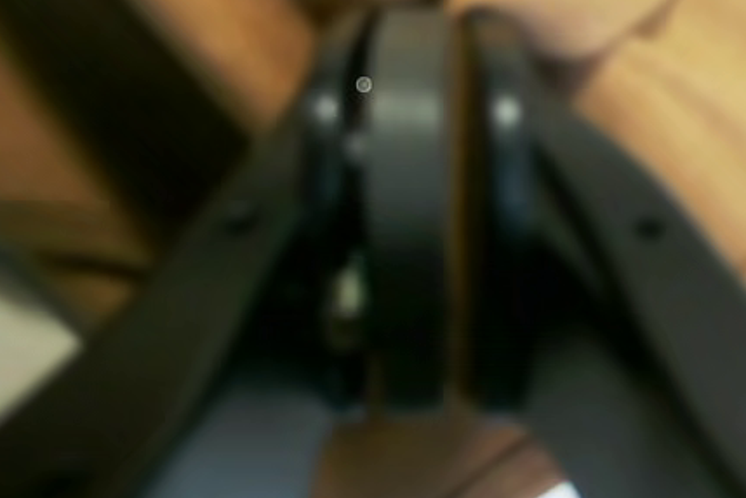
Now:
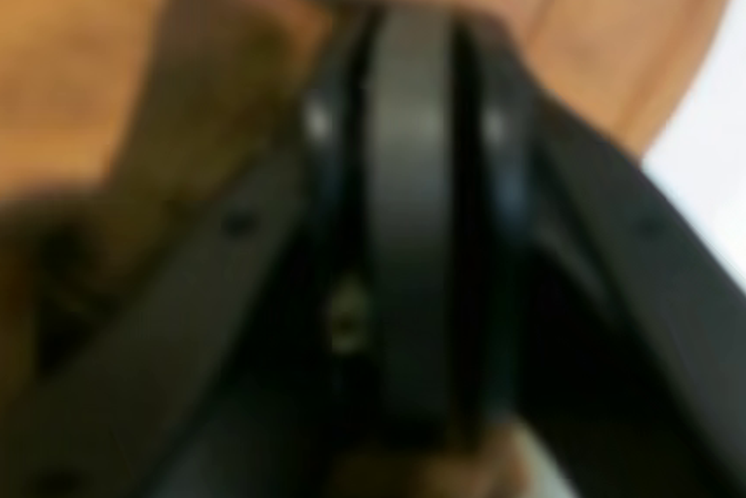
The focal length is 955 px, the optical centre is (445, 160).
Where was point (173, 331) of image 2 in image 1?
on the gripper
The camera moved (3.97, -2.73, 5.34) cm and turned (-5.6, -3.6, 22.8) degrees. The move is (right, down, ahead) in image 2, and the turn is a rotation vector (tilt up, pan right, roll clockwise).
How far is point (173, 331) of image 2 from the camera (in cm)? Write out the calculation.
In image 1: it moves with the camera, so can't triangulate
Estimated depth ≈ 7.1 cm
